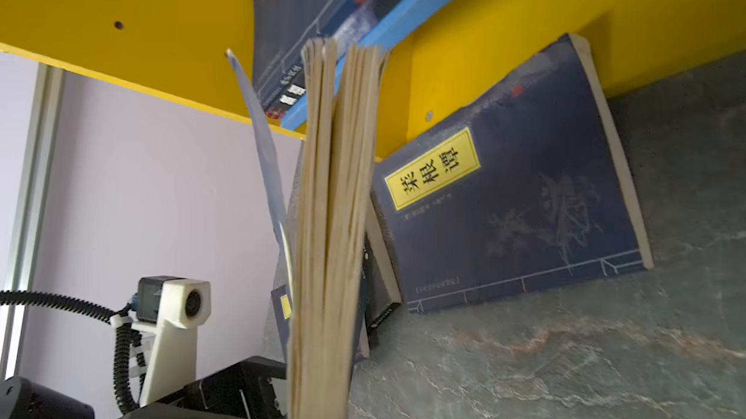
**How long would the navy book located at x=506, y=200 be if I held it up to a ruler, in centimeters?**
19.3 centimeters

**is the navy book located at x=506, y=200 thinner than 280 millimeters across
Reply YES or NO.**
YES

